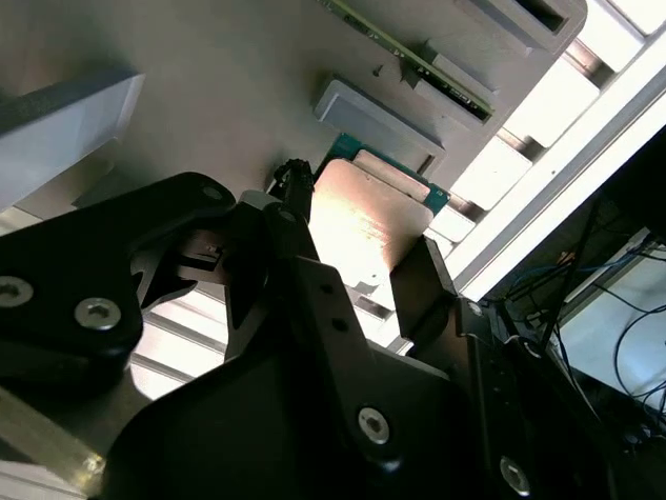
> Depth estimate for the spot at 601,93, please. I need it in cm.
18 centimeters
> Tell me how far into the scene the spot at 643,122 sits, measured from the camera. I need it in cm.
19 centimeters
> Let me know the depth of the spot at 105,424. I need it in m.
0.06 meters
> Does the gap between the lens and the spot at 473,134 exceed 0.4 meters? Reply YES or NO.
NO
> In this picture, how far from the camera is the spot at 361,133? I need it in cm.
17 centimeters
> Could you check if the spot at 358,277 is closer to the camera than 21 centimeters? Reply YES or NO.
YES
